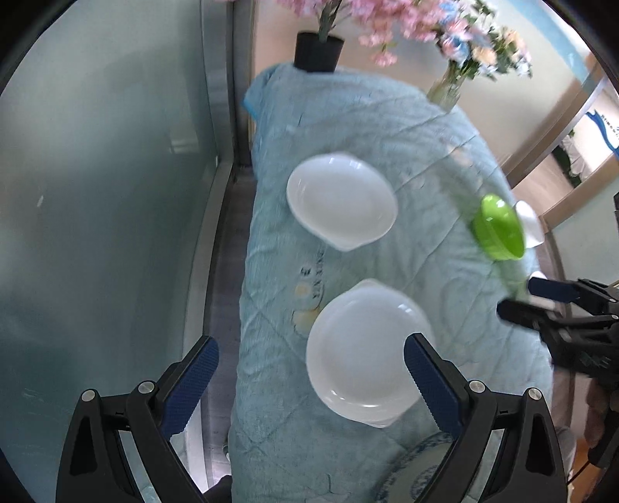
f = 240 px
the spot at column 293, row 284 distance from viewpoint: 10.7 in
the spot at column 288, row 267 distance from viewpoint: 11.0 in
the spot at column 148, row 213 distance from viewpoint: 21.5 in
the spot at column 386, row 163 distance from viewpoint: 14.7 in
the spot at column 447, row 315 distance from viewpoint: 11.4 in
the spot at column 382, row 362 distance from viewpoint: 10.0 in
